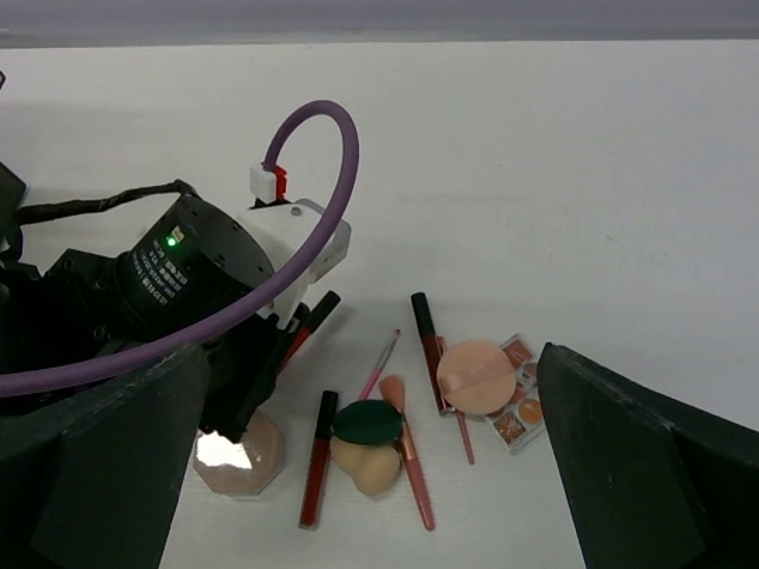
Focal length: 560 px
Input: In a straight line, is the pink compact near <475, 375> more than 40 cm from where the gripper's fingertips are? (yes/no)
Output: No
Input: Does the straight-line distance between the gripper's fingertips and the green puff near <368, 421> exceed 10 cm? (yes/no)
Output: Yes
